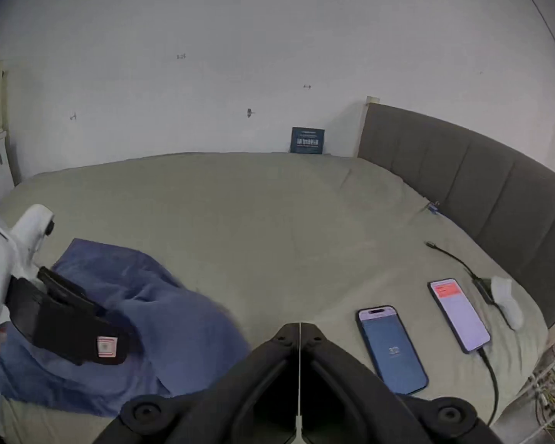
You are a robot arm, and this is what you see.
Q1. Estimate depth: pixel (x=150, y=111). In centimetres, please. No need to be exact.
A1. 86

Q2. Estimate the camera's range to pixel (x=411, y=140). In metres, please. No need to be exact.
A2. 0.68

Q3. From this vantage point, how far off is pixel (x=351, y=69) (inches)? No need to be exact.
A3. 36

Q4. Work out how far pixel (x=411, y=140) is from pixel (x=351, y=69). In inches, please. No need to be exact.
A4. 22

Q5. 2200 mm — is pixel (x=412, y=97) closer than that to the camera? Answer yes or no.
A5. Yes.

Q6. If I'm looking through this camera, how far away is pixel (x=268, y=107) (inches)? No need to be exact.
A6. 38

